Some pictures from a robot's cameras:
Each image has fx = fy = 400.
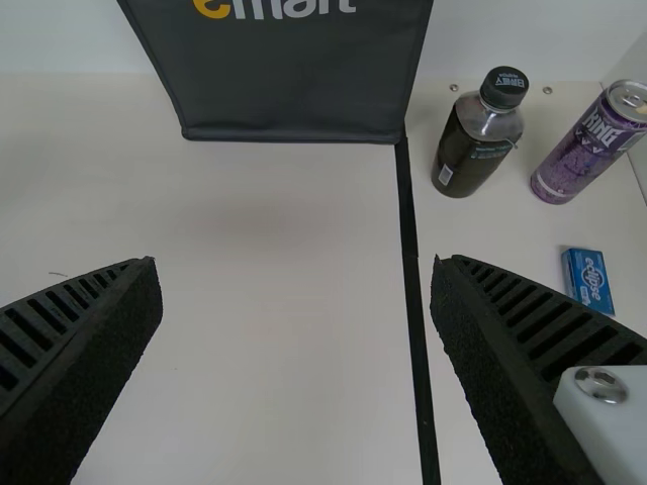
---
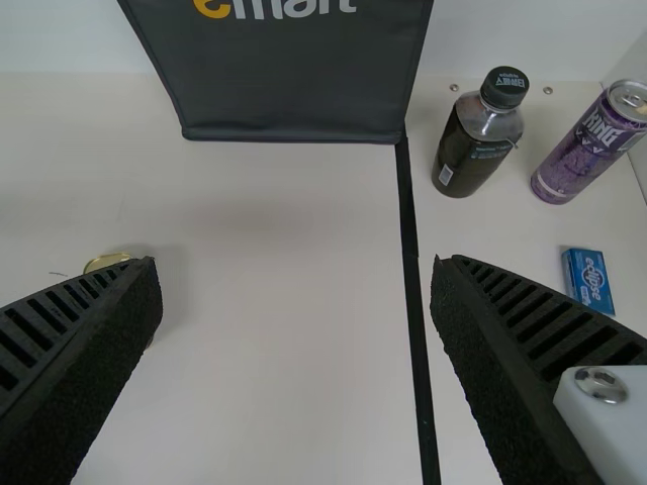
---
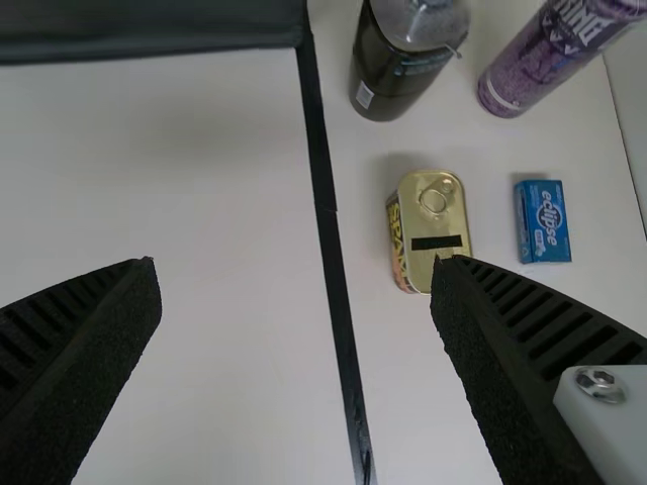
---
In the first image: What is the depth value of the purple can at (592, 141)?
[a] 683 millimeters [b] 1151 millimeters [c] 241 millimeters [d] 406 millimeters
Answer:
d
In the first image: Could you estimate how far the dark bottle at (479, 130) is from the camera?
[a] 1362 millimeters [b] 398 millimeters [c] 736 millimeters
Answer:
b
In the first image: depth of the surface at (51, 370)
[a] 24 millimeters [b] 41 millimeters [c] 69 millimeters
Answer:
c
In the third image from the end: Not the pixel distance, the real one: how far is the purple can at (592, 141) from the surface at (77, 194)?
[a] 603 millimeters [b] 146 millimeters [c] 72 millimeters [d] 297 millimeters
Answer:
a
